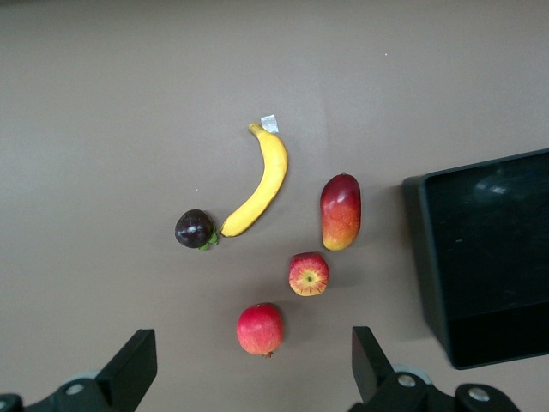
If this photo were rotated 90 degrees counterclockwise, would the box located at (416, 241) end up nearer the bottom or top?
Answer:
top
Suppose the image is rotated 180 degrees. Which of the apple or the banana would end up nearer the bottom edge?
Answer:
the banana
